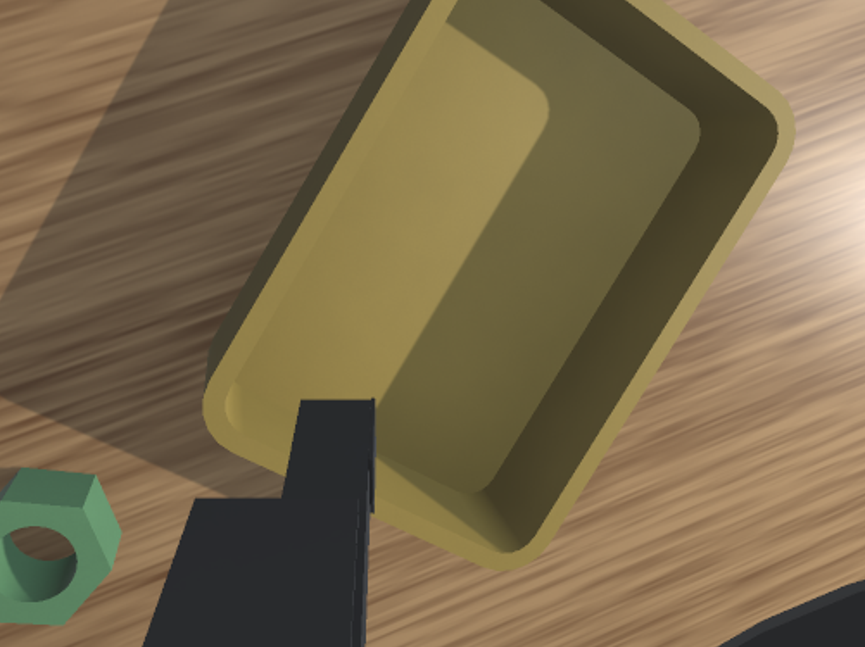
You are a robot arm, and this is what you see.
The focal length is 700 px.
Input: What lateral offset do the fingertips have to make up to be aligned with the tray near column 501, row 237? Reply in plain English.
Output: It's 1.2 cm to the left.
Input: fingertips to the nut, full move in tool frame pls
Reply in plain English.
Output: The nut is 16.0 cm to the left, 10.8 cm down and 6.1 cm forward.
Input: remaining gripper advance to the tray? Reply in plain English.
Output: About 12.3 cm.
